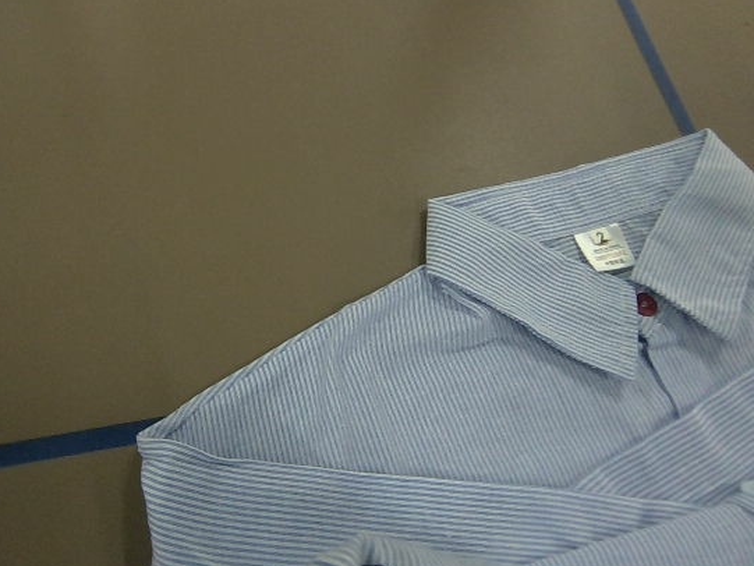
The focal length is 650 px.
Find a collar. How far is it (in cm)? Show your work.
Location: (482, 247)
Endpoints: (576, 168), (630, 379)
Size in pixels = sqrt((630 - 576)^2 + (379 - 168)^2) = 218 px
Actual size ≈ 11.7 cm
Distance = focal length * actual size / size in pixels = 650 * 11.7 / 218 = 34.9 cm
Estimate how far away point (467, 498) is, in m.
0.284
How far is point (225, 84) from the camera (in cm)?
36.6
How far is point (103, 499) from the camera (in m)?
0.281
